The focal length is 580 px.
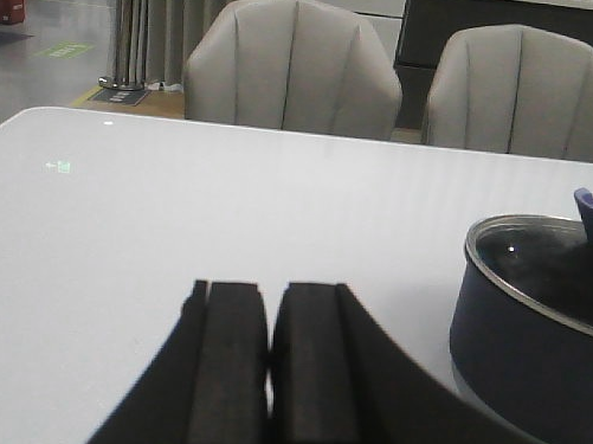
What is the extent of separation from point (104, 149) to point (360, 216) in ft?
1.098

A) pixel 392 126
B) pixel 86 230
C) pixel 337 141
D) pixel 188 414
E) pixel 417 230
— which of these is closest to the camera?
pixel 188 414

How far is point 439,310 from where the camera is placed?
490 mm

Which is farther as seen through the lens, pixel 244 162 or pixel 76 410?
pixel 244 162

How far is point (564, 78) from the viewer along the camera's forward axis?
1.327m

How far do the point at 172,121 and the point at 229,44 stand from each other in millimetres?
473

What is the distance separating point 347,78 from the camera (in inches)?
51.71

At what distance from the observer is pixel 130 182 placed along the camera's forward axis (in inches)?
25.50

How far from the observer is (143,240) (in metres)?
0.533

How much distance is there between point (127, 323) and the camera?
0.423 m

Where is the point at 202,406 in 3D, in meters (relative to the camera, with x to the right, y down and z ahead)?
(-0.013, 0.025, 0.082)

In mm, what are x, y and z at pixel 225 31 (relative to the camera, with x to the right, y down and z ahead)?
(-159, -426, 1271)

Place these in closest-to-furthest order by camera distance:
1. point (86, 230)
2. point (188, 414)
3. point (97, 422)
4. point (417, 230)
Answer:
point (188, 414)
point (97, 422)
point (86, 230)
point (417, 230)

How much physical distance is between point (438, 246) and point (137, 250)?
29.8cm

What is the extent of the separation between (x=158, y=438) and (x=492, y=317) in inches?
12.98

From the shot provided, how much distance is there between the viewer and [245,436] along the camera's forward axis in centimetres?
7.8

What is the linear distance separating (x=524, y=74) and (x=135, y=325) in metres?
1.205

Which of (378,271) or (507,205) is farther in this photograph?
(507,205)

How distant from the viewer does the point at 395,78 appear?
1.276 m

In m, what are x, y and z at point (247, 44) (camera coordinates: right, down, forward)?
(-0.111, -0.407, 1.305)

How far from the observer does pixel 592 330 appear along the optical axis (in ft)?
1.066

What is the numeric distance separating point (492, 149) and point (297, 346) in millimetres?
1371

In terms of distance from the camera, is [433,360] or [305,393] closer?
[305,393]
